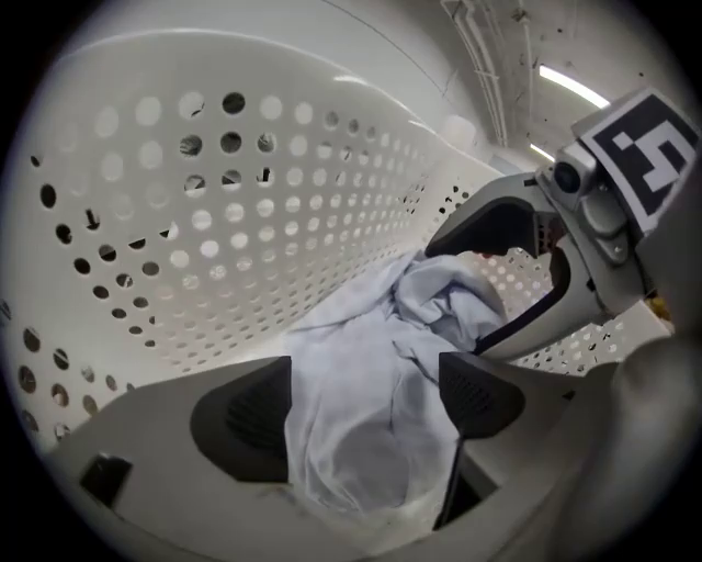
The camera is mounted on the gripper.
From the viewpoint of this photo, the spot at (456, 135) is 15 in away.
